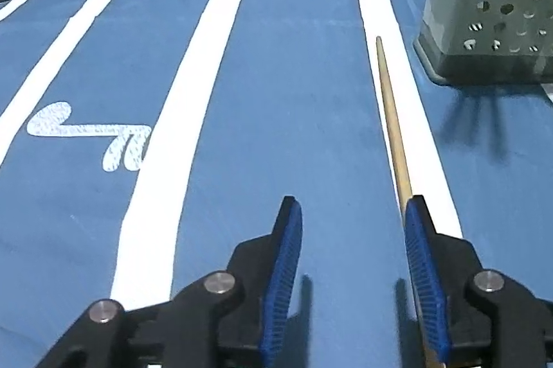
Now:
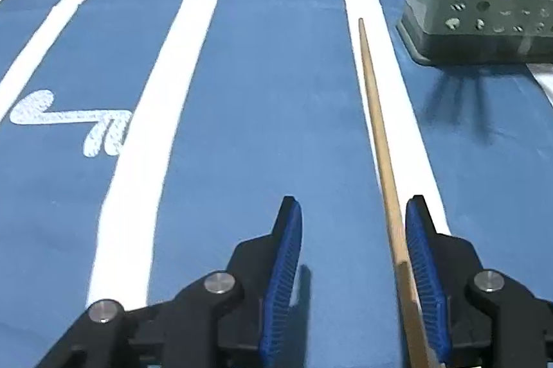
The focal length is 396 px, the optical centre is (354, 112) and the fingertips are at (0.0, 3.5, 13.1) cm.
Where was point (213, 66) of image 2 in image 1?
[231, 83]
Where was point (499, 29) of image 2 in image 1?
[515, 50]
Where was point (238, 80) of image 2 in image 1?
[258, 98]
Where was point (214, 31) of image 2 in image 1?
[232, 47]
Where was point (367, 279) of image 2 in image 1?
[376, 297]
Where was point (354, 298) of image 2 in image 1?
[364, 314]
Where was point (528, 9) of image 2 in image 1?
[544, 29]
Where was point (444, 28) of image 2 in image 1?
[461, 49]
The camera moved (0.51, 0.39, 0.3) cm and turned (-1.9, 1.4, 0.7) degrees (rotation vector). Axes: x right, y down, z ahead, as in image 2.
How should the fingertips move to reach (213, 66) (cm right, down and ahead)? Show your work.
Match in image 1: (231, 83)
Lens distortion: small
With the camera's turn undone = (231, 83) rotated by (1.9, -1.4, -0.7) degrees = (219, 71)
Parallax in x = 219 - 213 = 6 px, too small to triangulate
Estimated depth ≈ 24.1 cm
Right of the camera ≈ -9.1 cm
Down from the camera ≈ -2.9 cm
Offset = (right, down, depth) - fingertips = (-9.1, -2.9, 24.1) - (0.0, 3.5, 13.1) = (-9.1, -6.4, 11.0) cm
Between the fingers? no
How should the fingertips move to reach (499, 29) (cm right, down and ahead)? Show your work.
Match in image 1: (515, 50)
Lens distortion: too large to triangulate
Estimated depth ≈ 26.1 cm
Right of the camera ≈ 10.2 cm
Down from the camera ≈ -5.8 cm
Offset = (right, down, depth) - fingertips = (10.2, -5.8, 26.1) - (0.0, 3.5, 13.1) = (10.2, -9.3, 13.0) cm
Between the fingers? no
